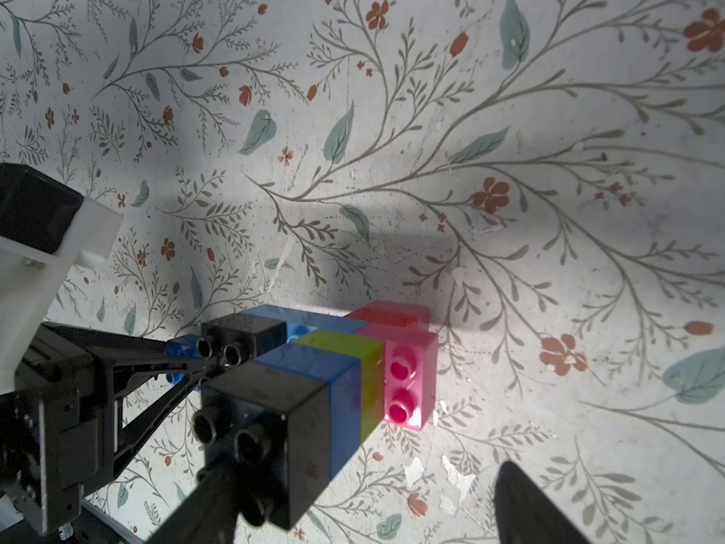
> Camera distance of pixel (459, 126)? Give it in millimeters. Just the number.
171
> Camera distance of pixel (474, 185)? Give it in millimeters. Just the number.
170
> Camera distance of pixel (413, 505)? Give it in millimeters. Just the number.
201
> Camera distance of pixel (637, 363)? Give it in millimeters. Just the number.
145
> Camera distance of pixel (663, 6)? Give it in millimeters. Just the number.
132
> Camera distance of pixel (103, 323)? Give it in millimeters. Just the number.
337
